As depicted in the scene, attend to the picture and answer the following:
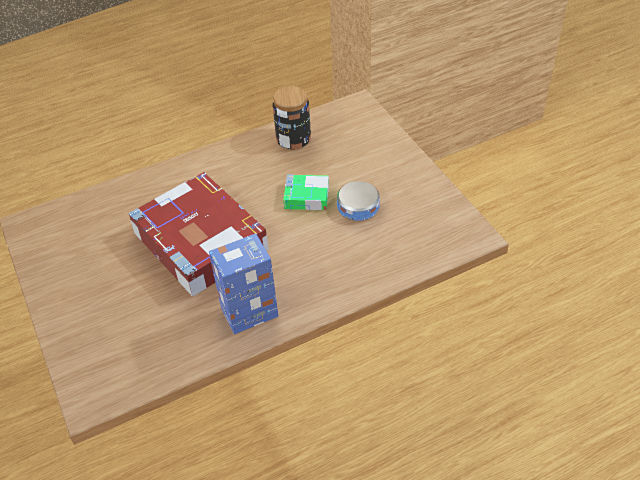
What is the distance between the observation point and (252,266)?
1302mm

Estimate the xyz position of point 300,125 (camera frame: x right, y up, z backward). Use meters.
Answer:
(-0.041, 0.242, -1.679)

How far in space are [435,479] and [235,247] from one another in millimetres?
1076

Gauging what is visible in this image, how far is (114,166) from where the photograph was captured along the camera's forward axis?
9.724 ft

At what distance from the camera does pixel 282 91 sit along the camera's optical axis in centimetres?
167.4

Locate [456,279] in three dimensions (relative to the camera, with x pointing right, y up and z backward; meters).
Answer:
(0.435, -0.126, -2.538)

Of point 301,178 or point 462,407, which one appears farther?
point 462,407

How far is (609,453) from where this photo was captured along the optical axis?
2120 mm

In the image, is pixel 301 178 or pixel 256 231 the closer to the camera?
pixel 256 231

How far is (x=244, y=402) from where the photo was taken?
7.442ft

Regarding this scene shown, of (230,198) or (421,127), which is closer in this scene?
(230,198)

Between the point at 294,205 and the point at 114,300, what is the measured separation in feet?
1.300

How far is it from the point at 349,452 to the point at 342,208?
0.865 meters

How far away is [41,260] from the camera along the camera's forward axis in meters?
1.541

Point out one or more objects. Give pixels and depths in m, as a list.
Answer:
- can (358, 201): 1.565 m

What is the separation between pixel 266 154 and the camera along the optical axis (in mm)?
1721

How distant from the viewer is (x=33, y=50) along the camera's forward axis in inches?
137.61

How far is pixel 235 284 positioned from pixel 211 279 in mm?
171
